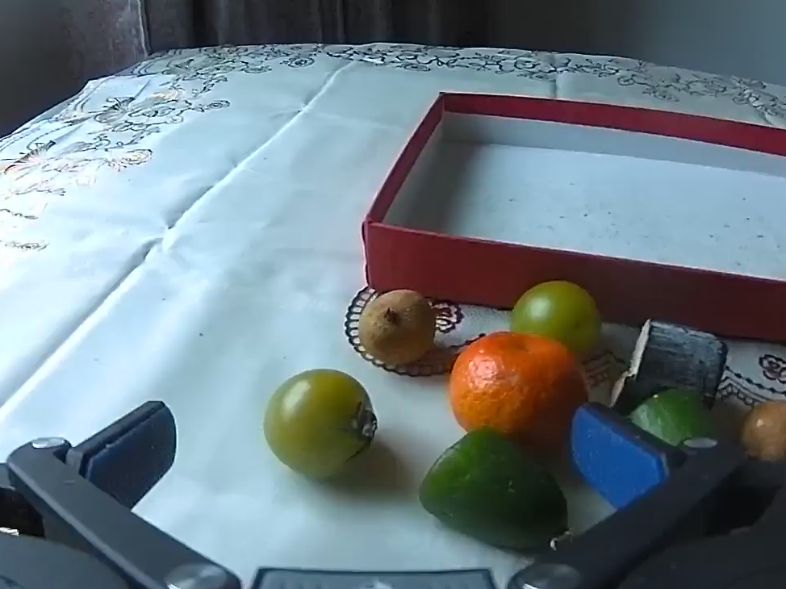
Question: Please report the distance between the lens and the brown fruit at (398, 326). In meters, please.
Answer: 0.218

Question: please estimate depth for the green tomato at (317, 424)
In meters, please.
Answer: 0.174

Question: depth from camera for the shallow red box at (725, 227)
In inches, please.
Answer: 11.9

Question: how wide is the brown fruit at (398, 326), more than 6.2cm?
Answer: No

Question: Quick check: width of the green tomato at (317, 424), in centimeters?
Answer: 3.4

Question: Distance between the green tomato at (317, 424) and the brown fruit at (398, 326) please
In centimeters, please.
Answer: 5.7

